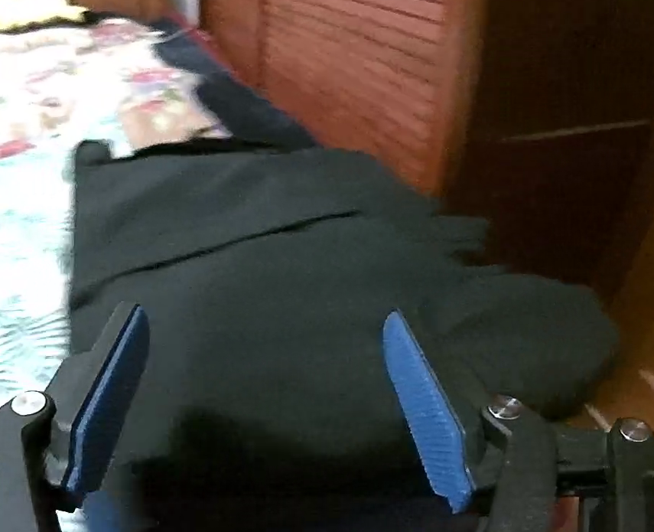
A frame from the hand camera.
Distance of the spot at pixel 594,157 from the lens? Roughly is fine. Roughly 0.63 m.
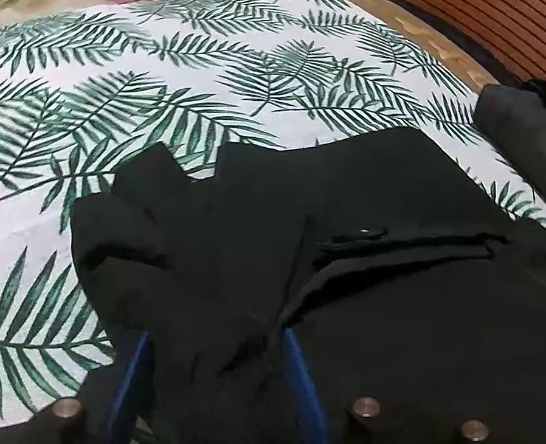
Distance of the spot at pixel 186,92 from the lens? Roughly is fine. Roughly 0.27 m.
